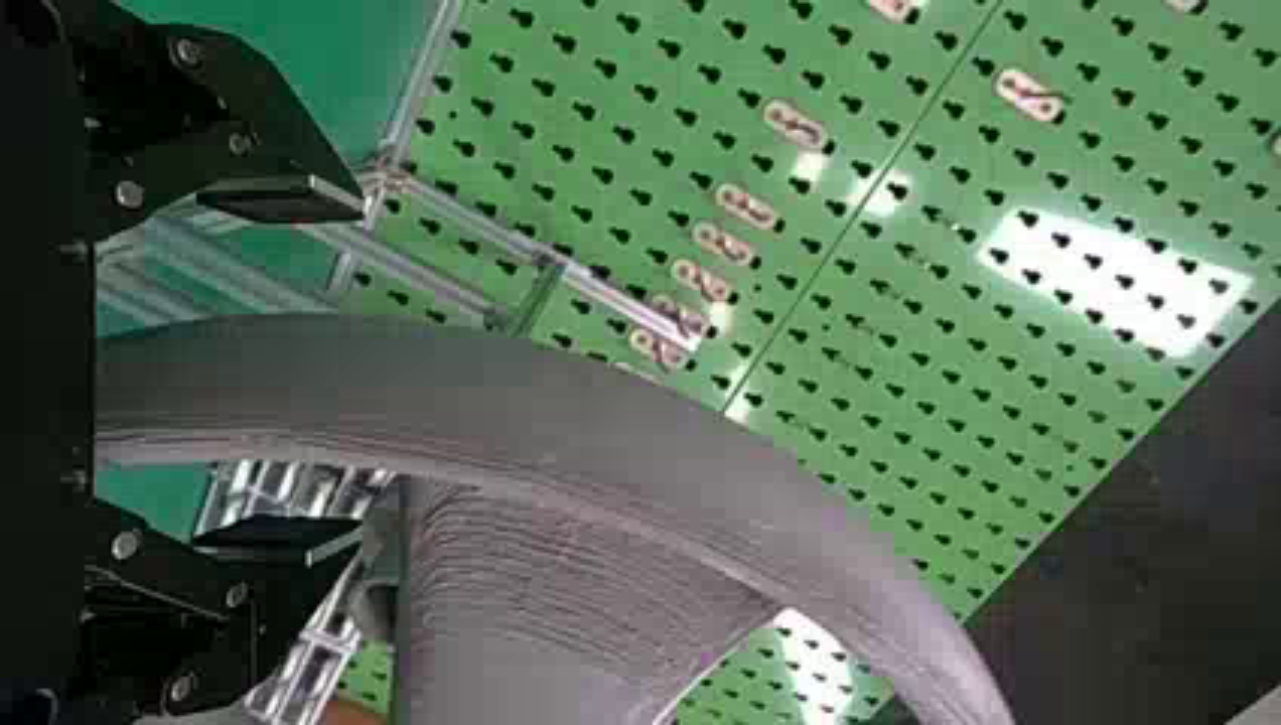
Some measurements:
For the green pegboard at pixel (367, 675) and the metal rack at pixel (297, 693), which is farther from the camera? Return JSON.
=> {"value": "green pegboard"}
